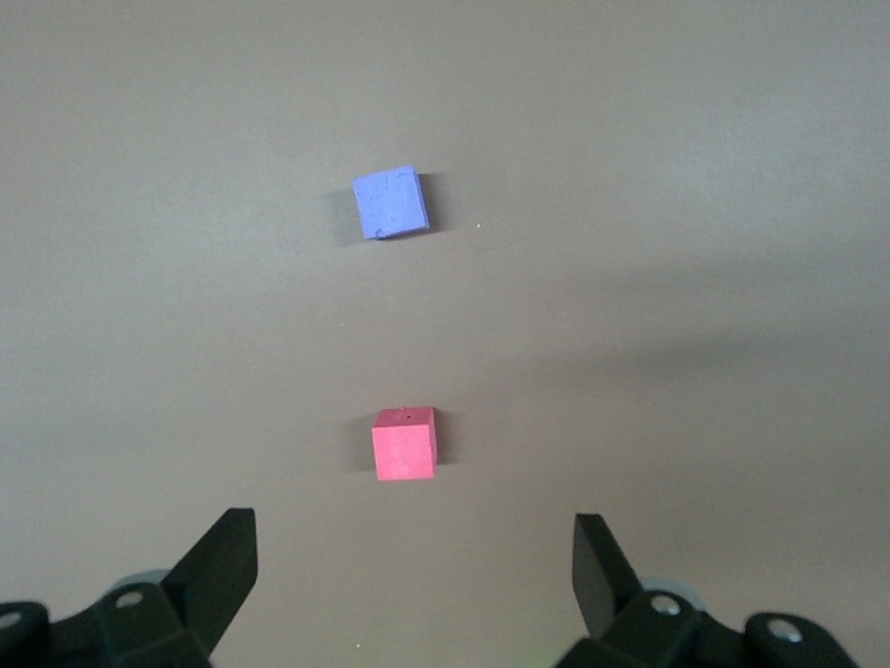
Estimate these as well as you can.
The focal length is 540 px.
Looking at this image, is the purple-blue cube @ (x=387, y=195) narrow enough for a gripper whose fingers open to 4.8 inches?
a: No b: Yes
b
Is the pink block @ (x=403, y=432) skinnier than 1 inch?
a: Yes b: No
b
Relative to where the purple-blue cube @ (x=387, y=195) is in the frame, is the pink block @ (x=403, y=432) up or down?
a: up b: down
b
